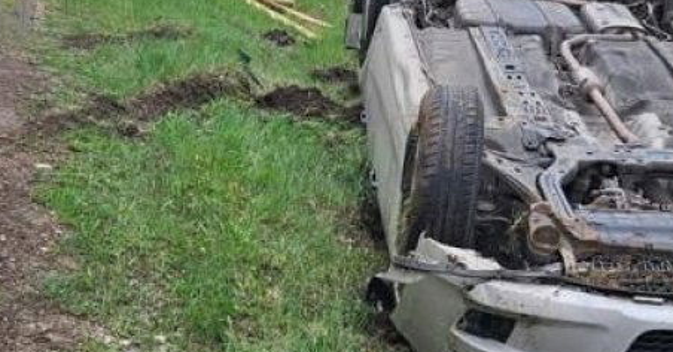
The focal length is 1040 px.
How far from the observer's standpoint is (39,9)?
840cm

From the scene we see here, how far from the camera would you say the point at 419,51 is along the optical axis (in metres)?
5.26

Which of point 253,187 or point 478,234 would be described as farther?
point 253,187

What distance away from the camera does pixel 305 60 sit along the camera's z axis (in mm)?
8618

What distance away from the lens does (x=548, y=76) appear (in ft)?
17.1

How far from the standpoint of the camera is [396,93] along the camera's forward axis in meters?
4.93

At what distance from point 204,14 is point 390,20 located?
3.68 m

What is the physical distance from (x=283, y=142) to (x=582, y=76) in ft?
6.05

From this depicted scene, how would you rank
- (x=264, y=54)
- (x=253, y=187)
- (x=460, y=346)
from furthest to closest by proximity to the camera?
(x=264, y=54) > (x=253, y=187) > (x=460, y=346)

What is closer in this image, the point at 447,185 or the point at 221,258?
the point at 447,185

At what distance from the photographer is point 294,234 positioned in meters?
5.01

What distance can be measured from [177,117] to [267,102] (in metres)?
1.01

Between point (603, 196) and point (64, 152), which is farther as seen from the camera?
point (64, 152)

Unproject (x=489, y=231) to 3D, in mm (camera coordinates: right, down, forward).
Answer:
(603, 220, 4099)

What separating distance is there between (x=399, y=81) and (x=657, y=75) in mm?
1372

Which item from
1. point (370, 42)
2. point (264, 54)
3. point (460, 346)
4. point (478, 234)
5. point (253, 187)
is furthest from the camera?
point (264, 54)

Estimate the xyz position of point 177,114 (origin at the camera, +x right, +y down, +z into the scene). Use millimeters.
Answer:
(-949, -371, 6253)

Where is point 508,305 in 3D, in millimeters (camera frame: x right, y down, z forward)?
(551, 412, 3330)

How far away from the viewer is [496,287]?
3382 millimetres

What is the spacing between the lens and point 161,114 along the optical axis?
6.29 metres

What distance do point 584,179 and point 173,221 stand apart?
1913 millimetres

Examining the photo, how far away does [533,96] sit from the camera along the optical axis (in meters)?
4.70

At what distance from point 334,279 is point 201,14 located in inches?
193
